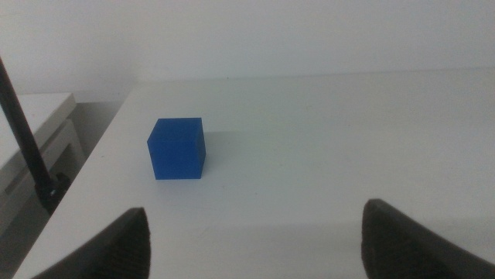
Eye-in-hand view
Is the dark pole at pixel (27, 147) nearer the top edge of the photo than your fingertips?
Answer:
yep
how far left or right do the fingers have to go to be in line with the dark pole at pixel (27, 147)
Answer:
258 mm to the left
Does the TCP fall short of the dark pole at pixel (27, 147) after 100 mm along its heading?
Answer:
yep
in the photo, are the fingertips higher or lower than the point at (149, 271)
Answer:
higher
